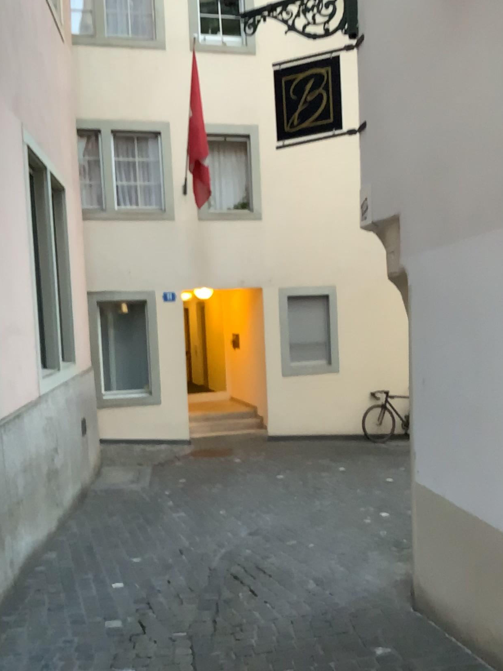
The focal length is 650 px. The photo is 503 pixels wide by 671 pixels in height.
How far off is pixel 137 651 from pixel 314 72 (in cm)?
376

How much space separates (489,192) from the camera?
112 inches

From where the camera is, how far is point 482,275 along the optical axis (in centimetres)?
290

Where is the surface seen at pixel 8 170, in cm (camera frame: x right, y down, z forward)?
(-182, -123, 493)

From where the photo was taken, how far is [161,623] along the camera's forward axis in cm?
365

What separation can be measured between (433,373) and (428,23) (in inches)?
69.9

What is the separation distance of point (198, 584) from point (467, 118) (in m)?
3.22

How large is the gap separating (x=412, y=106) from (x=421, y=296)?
1021 mm

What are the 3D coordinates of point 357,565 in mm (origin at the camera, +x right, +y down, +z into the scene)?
(736, 1597, 4506)

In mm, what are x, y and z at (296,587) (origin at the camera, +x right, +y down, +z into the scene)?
(286, 1603, 4135)

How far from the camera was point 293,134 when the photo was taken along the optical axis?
4655 mm

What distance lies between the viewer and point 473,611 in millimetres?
3054

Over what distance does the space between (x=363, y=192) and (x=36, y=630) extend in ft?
10.8

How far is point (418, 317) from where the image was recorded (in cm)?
358

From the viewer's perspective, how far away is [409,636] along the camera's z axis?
327 centimetres

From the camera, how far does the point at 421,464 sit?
11.4ft

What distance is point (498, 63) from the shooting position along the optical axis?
2.72 m
